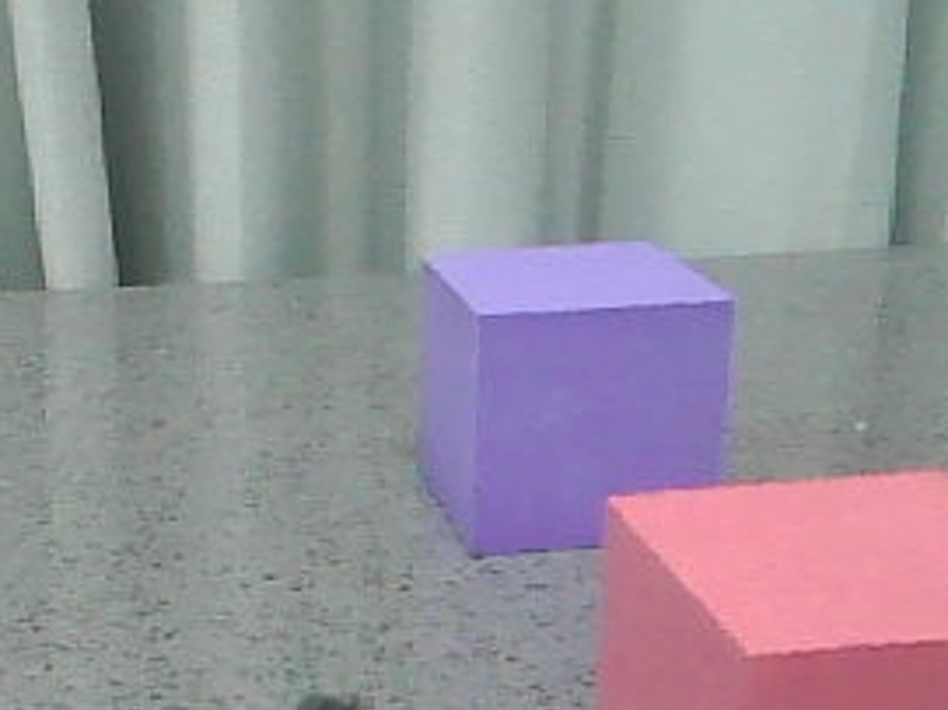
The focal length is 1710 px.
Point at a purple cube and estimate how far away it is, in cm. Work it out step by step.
Position in the image: (571, 361)
Opposite edges: (425, 398), (729, 398)
Size in the image = 729 - 425 = 304 px
Physical size ≈ 7.5 cm
Depth = focal length × physical size / size in the image = 1710 × 7.5 / 304 = 42.2 cm
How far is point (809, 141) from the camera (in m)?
0.67
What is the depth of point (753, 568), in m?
0.26
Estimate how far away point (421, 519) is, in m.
0.43
